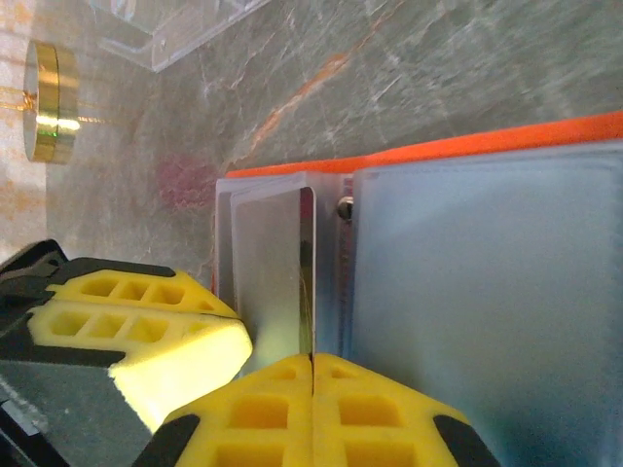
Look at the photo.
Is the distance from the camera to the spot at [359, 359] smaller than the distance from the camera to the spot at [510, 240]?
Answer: no
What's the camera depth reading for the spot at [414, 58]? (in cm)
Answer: 9.5
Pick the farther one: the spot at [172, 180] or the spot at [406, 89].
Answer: spot at [172, 180]
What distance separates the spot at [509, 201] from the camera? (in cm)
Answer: 7.5
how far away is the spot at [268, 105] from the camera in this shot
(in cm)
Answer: 14.1
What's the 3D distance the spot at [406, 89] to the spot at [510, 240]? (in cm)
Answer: 4.7
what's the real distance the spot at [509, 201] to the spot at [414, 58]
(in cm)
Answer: 4.5
